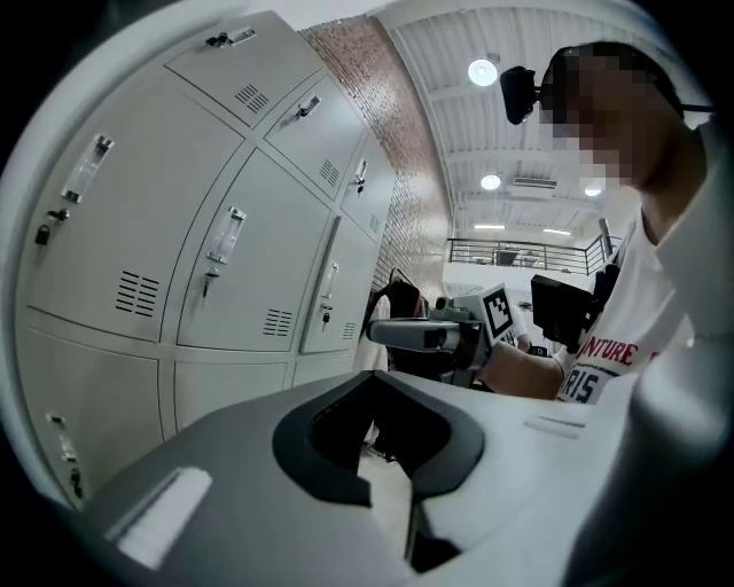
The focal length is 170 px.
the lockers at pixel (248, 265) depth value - 31.1 cm
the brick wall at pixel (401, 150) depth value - 186.7 cm
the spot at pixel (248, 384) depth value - 32.2 cm
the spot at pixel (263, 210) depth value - 31.8 cm
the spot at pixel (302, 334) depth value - 45.2 cm
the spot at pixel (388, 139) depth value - 155.4 cm
